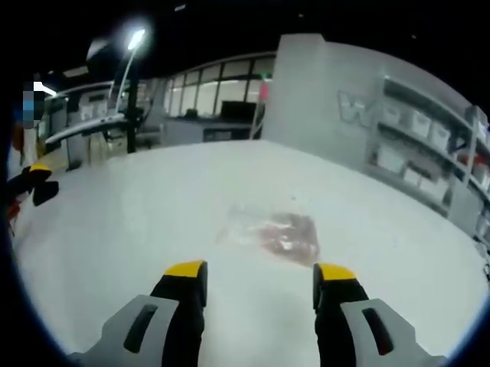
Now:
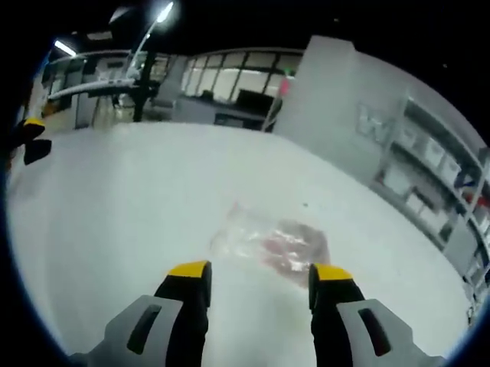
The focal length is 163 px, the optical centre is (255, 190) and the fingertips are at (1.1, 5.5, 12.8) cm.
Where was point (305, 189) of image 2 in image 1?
[293, 183]
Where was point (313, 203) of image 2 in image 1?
[302, 194]
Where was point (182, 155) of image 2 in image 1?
[180, 175]
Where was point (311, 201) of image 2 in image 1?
[300, 192]
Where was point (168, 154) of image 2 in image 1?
[168, 176]
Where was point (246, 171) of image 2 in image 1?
[238, 179]
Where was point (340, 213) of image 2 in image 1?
[329, 199]
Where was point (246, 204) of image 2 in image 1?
[241, 203]
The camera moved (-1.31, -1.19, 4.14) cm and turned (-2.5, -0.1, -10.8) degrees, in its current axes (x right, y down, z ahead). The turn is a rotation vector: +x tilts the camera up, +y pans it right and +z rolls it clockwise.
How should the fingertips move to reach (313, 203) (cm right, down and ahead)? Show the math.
Match in image 1: (302, 194)
Lens distortion: too large to triangulate
Depth by eye ~ 30.8 cm
Right of the camera ~ 11.6 cm
Down from the camera ~ 2.7 cm
Offset = (right, down, depth) - fingertips = (11.6, 2.7, 30.8) - (1.1, 5.5, 12.8) = (10.5, -2.8, 18.0) cm
Would closing now pinch that exact spot? no
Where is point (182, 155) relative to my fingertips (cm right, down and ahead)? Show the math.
Match in image 1: (180, 175)
Lens distortion: small
Corrected for the turn = (180, 175) rotated by (2.5, 0.1, 10.8) degrees = (185, 154)
Shift in x = 185 - 182 = 3 px, too small to triangulate
Depth by eye ~ 29.4 cm
Right of the camera ~ -14.3 cm
Down from the camera ~ -6.8 cm
Offset = (right, down, depth) - fingertips = (-14.3, -6.8, 29.4) - (1.1, 5.5, 12.8) = (-15.4, -12.3, 16.6) cm
Would closing now pinch that exact spot? no
